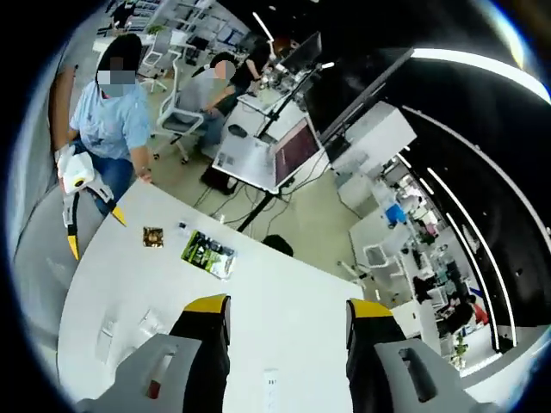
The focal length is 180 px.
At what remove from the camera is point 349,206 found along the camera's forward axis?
143.62 inches

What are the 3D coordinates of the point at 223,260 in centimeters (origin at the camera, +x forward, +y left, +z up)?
(52.3, 19.6, -13.6)

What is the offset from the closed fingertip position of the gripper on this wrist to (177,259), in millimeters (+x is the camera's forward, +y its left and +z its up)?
(297, 311, -64)

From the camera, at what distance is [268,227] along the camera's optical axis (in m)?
1.85

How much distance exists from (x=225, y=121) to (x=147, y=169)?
1278 mm

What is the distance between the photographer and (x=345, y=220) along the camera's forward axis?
323.1cm

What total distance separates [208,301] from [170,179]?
5.497 ft

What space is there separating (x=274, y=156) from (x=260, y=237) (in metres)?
1.05

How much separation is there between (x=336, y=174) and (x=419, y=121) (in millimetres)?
2604

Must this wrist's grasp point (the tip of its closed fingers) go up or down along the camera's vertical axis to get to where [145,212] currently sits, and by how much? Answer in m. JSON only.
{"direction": "up", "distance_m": 0.067}

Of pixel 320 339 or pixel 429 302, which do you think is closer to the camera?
pixel 320 339

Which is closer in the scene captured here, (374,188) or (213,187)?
(213,187)

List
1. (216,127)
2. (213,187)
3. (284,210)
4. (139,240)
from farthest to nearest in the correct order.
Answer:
(284,210) → (213,187) → (216,127) → (139,240)

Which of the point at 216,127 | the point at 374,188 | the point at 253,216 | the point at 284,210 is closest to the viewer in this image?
the point at 253,216

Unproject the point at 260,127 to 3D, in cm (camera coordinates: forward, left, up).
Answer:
(154.4, 25.0, 82.2)

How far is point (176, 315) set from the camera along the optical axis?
336 mm

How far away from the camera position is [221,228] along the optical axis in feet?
1.93

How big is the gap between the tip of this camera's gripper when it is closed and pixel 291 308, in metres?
0.52

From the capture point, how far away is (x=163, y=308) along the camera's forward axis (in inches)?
12.74

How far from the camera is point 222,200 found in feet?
5.43

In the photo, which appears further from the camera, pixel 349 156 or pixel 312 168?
pixel 349 156

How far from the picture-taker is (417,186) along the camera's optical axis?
4.41 meters

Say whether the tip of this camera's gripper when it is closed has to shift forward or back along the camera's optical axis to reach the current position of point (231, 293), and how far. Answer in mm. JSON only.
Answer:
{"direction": "forward", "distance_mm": 346}

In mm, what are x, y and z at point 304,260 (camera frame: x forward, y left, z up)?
(1911, -184, -477)

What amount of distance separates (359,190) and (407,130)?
7.504 feet

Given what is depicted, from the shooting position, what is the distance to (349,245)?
2752 millimetres

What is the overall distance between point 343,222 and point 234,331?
293.2 centimetres
